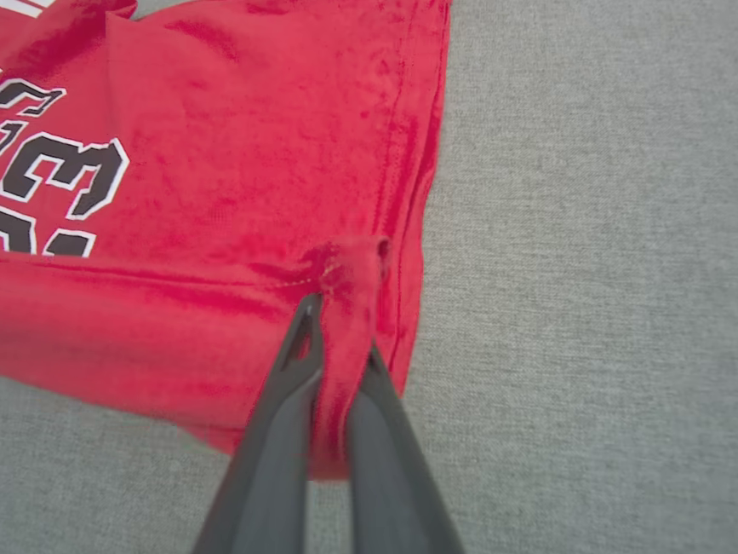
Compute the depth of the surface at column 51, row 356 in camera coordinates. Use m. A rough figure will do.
In camera coordinates, the surface at column 51, row 356 has a depth of 0.15 m.

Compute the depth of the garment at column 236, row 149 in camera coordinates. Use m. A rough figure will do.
In camera coordinates, the garment at column 236, row 149 has a depth of 0.19 m.

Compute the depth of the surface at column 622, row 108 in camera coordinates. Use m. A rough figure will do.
In camera coordinates, the surface at column 622, row 108 has a depth of 0.20 m.

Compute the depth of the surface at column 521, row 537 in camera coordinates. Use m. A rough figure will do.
In camera coordinates, the surface at column 521, row 537 has a depth of 0.14 m.

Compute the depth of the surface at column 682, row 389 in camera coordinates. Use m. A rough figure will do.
In camera coordinates, the surface at column 682, row 389 has a depth of 0.15 m.

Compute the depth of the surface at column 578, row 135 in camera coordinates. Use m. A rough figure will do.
In camera coordinates, the surface at column 578, row 135 has a depth of 0.19 m.

